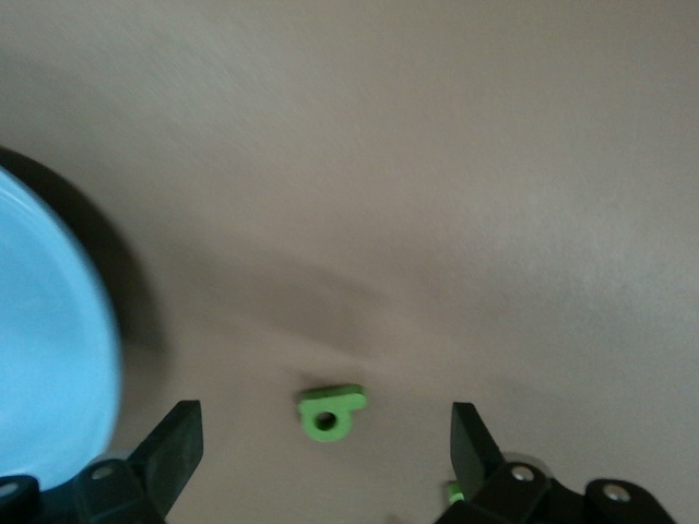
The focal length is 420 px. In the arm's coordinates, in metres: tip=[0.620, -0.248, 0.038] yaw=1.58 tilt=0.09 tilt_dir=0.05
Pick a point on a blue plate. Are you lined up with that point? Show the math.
Blue plate: pixel (59, 344)
Spot straight below the gripper: (331, 376)
Gap right in the image ≈ -0.128 m
Gap up in the image ≈ 0.022 m
Image right, in the arm's axes = (cos(yaw), sin(yaw)) = (cos(1.58), sin(1.58)) = (-0.009, 1.000)
Image up, in the arm's axes = (-sin(yaw), cos(yaw)) = (-1.000, -0.009)
Move = gap right * image right + gap up * image up = -0.128 * (-0.009, 1.000) + 0.022 * (-1.000, -0.009) = (-0.021, -0.128) m
Goal = tip + move = (0.620, -0.248) + (-0.021, -0.128) = (0.599, -0.376) m
Length of the move = sqrt((-0.021)^2 + (-0.128)^2) = 0.130 m
Lined up (within 0.02 m)? 0.130 >= 0.02, so no
